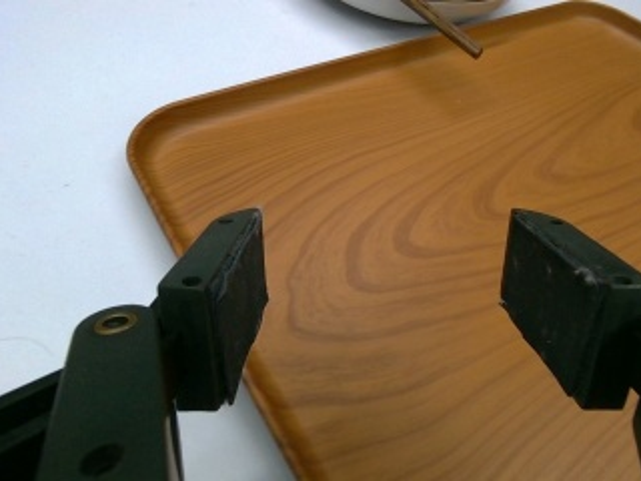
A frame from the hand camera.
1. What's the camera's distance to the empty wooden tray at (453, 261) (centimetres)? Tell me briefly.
Roughly 17.7 cm.
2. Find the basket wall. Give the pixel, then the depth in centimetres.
I can't find the basket wall in this picture.
